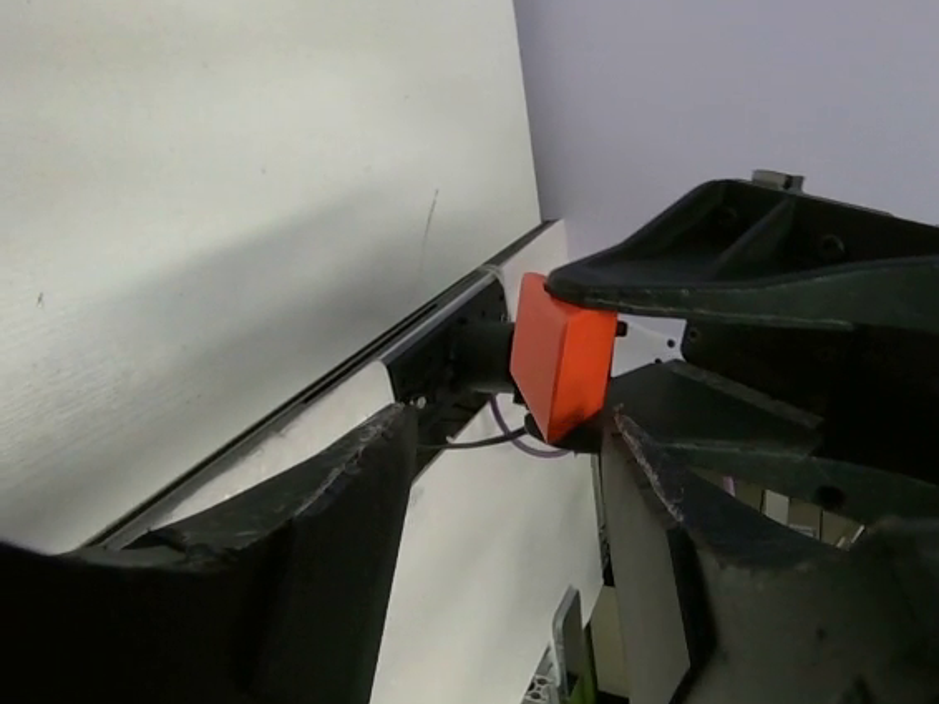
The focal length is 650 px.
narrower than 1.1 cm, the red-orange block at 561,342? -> Nope
